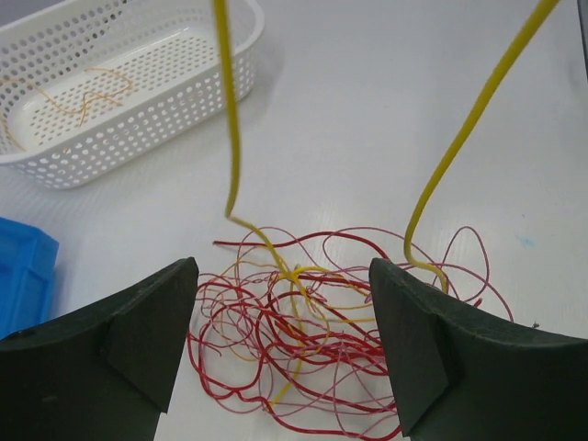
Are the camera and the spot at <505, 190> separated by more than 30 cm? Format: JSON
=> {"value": true}
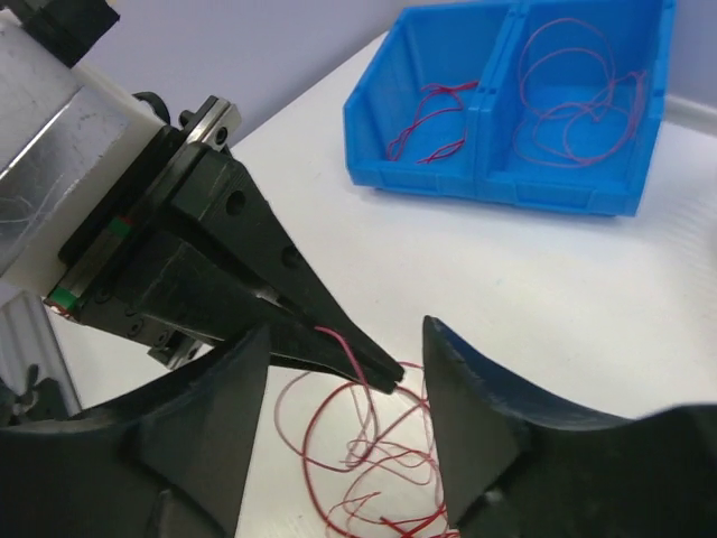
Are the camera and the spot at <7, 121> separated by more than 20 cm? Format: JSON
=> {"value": false}
